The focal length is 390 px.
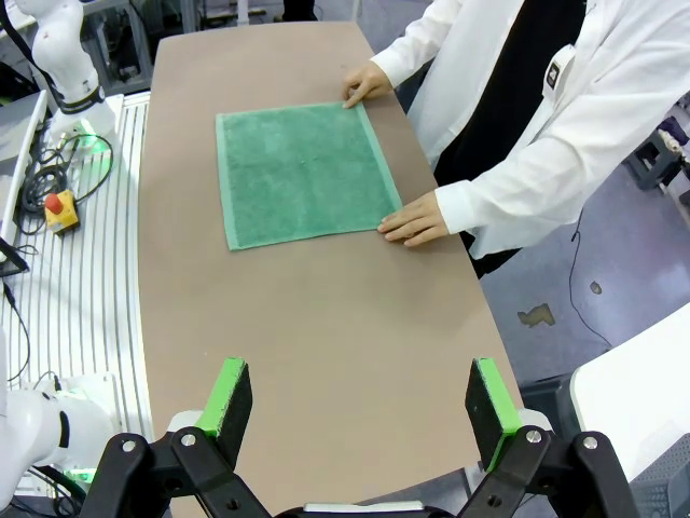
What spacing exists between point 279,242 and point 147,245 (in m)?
0.24

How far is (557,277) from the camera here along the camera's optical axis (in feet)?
5.95

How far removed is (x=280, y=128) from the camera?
0.80m

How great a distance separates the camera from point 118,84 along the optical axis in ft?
5.90

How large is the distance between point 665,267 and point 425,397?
2.48 metres

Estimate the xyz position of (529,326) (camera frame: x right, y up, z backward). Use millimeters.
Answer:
(853, -277, -1674)

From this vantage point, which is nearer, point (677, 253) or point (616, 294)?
point (616, 294)

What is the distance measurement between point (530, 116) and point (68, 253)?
995mm

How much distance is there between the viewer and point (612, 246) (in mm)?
1987

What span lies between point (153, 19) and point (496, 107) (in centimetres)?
229.1

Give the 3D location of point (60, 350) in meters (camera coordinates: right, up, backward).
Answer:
(-0.598, -0.174, -0.649)

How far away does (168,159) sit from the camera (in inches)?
28.51

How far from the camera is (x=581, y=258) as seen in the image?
6.229ft

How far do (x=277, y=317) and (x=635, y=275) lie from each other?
2278mm

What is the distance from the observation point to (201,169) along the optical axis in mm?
723

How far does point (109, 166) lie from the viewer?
855mm

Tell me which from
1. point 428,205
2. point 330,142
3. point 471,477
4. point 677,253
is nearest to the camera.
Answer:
point 428,205

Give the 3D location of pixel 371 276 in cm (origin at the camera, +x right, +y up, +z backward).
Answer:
(4.2, -1.7, -67.4)

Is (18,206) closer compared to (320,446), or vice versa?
(320,446)

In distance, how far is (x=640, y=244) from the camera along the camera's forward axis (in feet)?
6.72

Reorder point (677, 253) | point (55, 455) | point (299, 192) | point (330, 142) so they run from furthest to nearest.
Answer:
point (677, 253) > point (330, 142) > point (299, 192) > point (55, 455)

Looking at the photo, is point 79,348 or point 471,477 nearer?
point 79,348

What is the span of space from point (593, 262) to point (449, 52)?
1.72m
